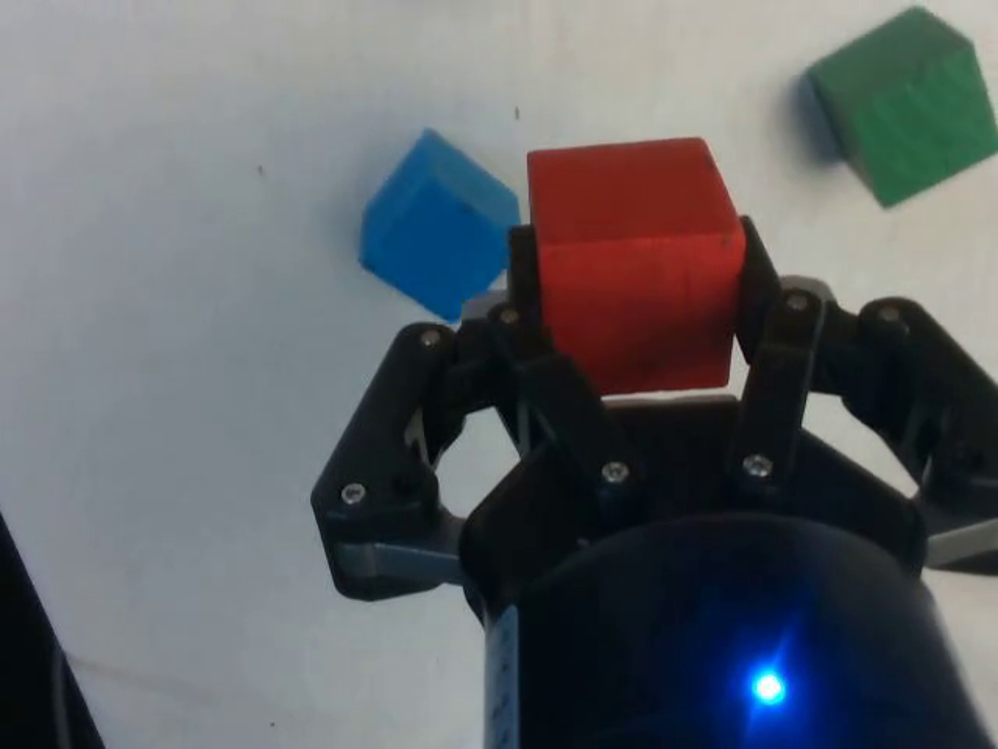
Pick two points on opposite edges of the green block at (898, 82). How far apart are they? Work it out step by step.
Actual span ≈ 6.6 cm
Endpoints: (872, 32), (948, 175)
Apparent span = sqrt((948 - 872)^2 + (175 - 32)^2) = 162 px
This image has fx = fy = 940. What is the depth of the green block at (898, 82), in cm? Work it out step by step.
Depth = focal length * actual span / apparent span = 940 * 6.6 / 162 = 38.3 cm
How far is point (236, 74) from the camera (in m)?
0.389
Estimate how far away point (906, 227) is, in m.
0.444
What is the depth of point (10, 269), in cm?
43.8
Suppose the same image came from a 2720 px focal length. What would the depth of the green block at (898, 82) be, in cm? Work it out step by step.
Depth = focal length * actual span / apparent span = 2720 * 6.6 / 162 = 110.8 cm
